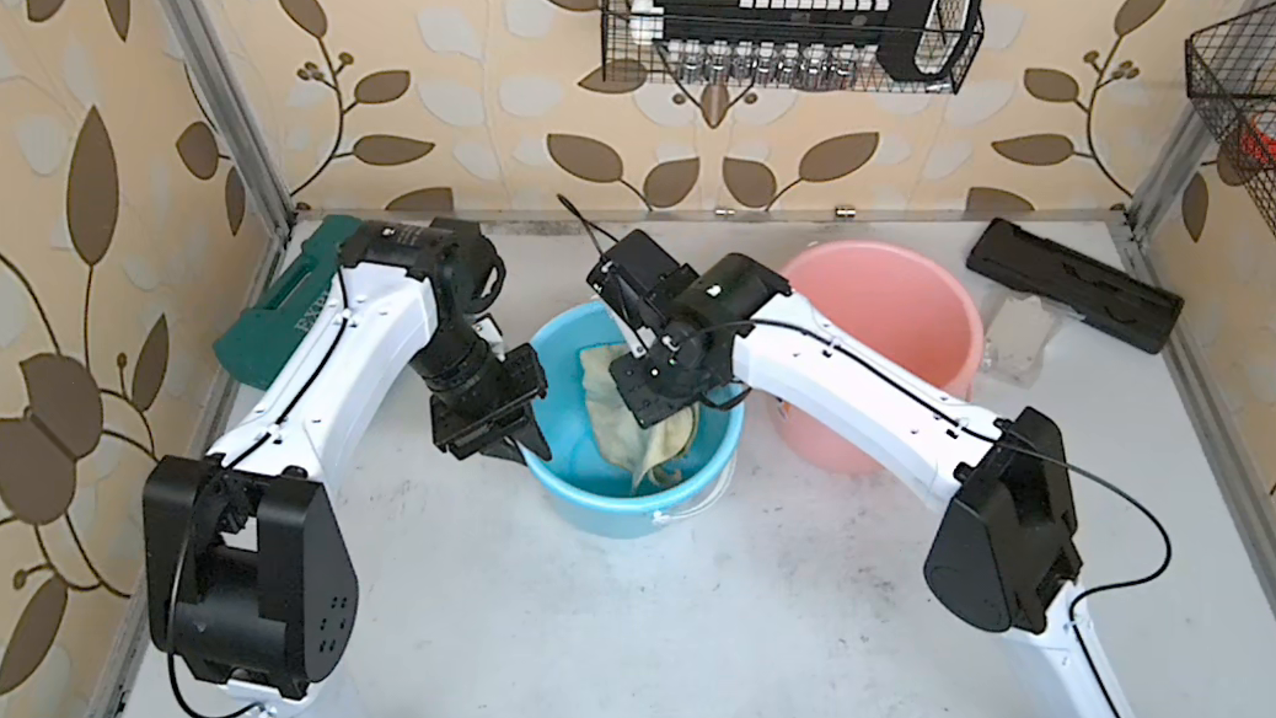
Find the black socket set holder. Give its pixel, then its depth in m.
(920, 17), 0.847 m
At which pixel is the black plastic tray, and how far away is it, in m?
(1140, 314), 1.093 m
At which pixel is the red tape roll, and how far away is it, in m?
(1266, 134), 0.889 m
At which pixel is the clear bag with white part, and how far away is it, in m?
(1014, 352), 1.039 m
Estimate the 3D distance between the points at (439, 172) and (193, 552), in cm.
79.9
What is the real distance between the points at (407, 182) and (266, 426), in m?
0.772
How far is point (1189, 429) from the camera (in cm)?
102.6
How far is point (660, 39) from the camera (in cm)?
86.7
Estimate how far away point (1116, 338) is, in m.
1.090
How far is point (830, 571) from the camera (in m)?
0.920
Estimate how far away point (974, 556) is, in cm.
54.1
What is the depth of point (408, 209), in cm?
125.0
